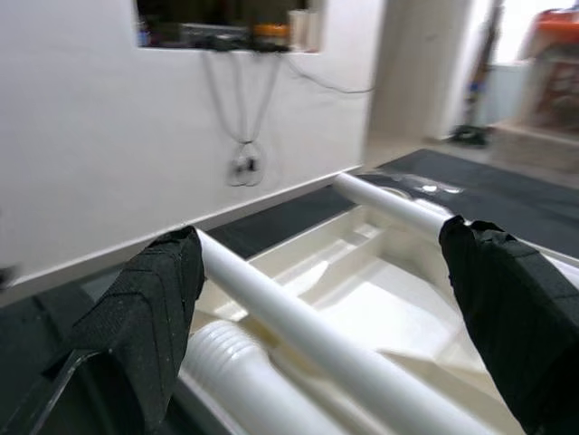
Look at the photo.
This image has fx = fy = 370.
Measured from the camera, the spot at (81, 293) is 12.2 inches away.
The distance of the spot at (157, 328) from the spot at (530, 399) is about 2.9 inches.
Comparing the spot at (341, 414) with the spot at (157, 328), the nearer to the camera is the spot at (157, 328).
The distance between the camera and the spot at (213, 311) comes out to 9.6 inches.
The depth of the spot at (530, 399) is 2.8 inches.
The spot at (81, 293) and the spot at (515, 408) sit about 12.7 inches from each other.
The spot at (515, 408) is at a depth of 2.9 inches.
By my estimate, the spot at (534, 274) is 2.9 inches from the camera.
